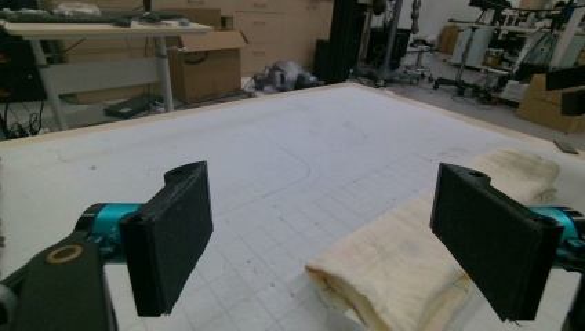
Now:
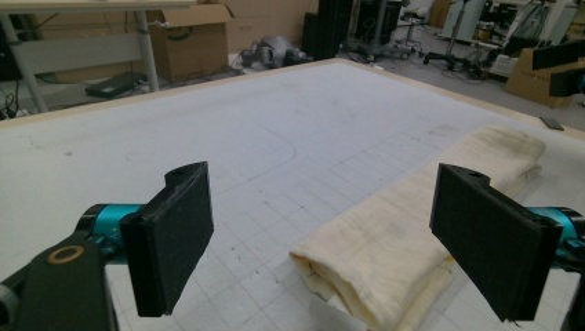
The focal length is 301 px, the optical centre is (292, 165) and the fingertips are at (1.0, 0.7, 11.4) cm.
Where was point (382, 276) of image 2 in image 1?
[398, 292]
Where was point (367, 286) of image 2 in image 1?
[383, 300]
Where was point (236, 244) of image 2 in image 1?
[252, 258]
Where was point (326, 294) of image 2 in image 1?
[341, 308]
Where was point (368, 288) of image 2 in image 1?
[383, 302]
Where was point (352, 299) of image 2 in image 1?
[368, 313]
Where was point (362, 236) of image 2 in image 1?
[376, 252]
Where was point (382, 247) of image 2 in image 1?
[397, 264]
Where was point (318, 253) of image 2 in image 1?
[333, 266]
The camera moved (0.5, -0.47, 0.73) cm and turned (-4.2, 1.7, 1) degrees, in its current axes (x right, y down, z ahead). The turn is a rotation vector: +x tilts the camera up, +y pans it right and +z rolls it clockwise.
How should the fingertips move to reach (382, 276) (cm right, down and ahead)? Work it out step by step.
Same point in image 1: (398, 292)
Lens distortion: small
With the camera's turn undone = (398, 292) rotated by (4.2, -1.7, -1) degrees = (387, 264)
Shift in y = 264 - 276 = -12 px
Pixels from centre = 264 - 165 = 99 px
Depth = (focal length × move down - pixels from centre × move ahead) / shift = (301 × (-0.47) - 99 × 0.73) / (-12) = (-141.47 - 72.27) / (-12) = -213.74 / (-12) = 17.8 cm
Right of the camera = (x - centre x) × depth / focal length = (382 - 292) × 17.8 / 301 = 5.3 cm
Down from the camera = (y - centre y) × depth / focal length = (276 - 165) × 17.8 / 301 = 6.6 cm
From the fingertips = (right, down, depth) - fingertips = (5.3, 6.6, 17.8) - (1.0, 0.7, 11.4) = (4.3, 5.9, 6.4) cm
Would the fingertips close on that exact spot? no
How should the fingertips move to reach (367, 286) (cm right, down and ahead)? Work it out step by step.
Same point in image 1: (383, 300)
Lens distortion: small
With the camera's turn undone = (383, 300) rotated by (4.2, -1.7, -1) degrees = (373, 272)
Shift in y = 272 - 286 = -14 px
Pixels from centre = 272 - 165 = 107 px
Depth = (focal length × move down - pixels from centre × move ahead) / shift = (301 × (-0.47) - 107 × 0.73) / (-14) = (-141.47 - 78.11) / (-14) = -219.58 / (-14) = 15.7 cm
Right of the camera = (x - centre x) × depth / focal length = (367 - 292) × 15.7 / 301 = 3.9 cm
Down from the camera = (y - centre y) × depth / focal length = (286 - 165) × 15.7 / 301 = 6.3 cm
From the fingertips = (right, down, depth) - fingertips = (3.9, 6.3, 15.7) - (1.0, 0.7, 11.4) = (2.9, 5.6, 4.3) cm
Would the fingertips close on that exact spot? no
